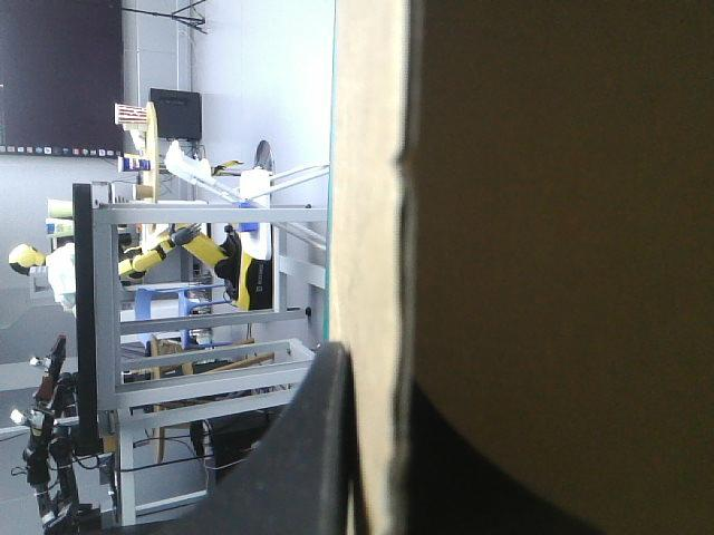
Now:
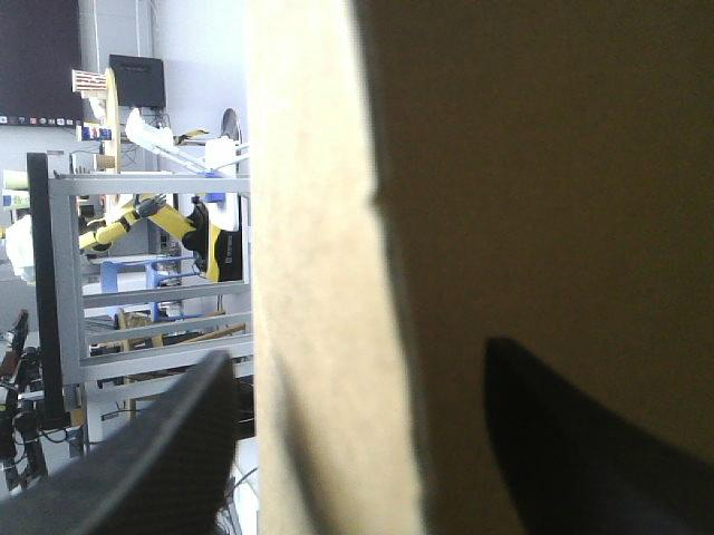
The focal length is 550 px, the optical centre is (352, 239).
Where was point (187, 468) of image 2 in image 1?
on the gripper
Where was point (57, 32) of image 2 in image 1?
[101, 68]
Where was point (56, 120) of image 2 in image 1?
[97, 152]
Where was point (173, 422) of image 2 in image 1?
on the gripper
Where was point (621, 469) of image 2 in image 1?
on the gripper
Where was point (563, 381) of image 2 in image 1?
on the gripper
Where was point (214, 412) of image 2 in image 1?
on the gripper
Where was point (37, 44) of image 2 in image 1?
[82, 79]
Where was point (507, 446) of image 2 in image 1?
on the gripper
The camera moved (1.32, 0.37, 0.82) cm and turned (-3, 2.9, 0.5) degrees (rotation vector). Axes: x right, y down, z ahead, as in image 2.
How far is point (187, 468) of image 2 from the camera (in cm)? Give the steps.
Match in image 1: it moves with the camera, so can't triangulate
Depth by eye ≈ 9.0 cm
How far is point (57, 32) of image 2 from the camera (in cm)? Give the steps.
Match in image 1: (101, 68)
Lens distortion: small
With the camera's turn undone = (101, 68) rotated by (3, -2.9, -0.5) degrees = (60, 33)
Disparity in x = 60 − 57 = 3 px, too small to triangulate
Depth by eye ≈ 426.7 cm
